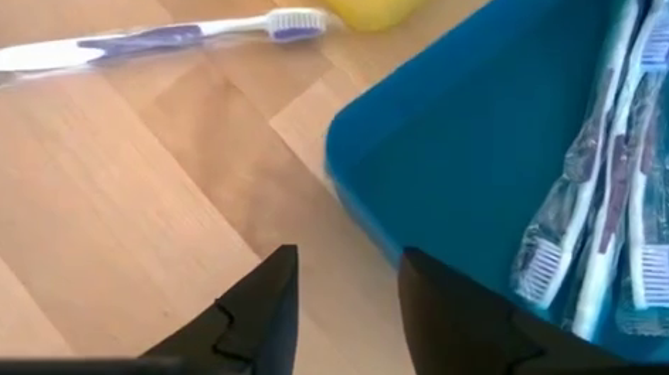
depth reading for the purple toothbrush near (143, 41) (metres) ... 0.227
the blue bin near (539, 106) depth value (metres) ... 0.247
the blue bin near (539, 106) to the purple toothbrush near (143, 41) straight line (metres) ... 0.207
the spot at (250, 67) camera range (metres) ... 0.238
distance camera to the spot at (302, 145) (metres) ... 0.233
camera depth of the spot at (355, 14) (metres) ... 0.231
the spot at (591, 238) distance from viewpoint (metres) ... 0.227
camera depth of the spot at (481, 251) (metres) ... 0.230
